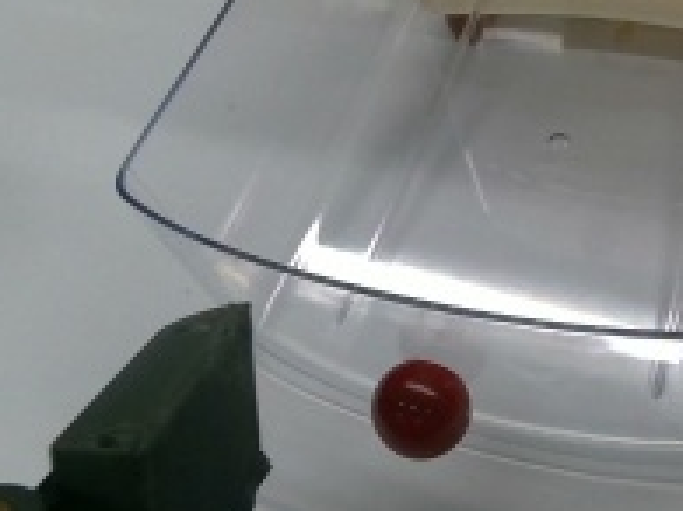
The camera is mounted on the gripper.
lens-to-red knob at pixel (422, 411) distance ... 5 inches
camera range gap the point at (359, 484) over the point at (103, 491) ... 4 inches
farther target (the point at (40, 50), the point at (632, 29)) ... the point at (40, 50)
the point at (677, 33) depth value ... 9 inches
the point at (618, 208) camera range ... 8 inches
